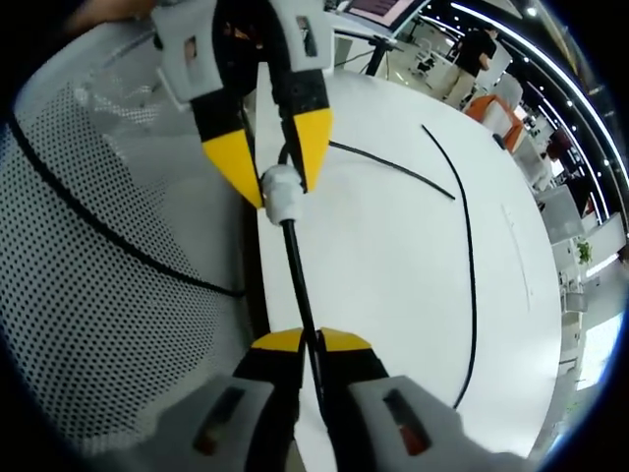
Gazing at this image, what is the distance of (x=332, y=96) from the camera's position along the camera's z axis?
347mm

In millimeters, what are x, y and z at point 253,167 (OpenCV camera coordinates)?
(-31, -35, 94)

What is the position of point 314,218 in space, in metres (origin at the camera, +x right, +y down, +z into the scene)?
(-0.002, -0.021, 0.229)

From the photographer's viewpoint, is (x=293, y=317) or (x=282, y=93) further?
(x=293, y=317)

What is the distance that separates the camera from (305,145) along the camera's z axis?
3.81 inches

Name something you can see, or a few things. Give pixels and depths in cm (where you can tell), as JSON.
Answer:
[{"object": "black cable", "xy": [292, 258]}, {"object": "gland", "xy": [280, 193], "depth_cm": 10.0}]

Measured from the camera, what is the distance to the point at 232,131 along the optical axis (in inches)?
3.13

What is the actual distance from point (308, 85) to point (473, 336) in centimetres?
35.3

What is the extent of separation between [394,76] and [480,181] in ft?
11.61

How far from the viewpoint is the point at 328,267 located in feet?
0.69

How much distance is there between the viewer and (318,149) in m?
0.10

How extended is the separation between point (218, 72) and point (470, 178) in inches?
19.75

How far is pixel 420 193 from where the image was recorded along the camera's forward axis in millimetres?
289

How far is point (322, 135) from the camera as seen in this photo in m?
0.10

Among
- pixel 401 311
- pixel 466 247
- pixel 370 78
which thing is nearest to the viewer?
pixel 401 311

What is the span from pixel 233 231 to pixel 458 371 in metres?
0.35

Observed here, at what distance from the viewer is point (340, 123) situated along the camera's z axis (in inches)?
12.24

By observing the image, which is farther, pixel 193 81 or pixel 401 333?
pixel 401 333
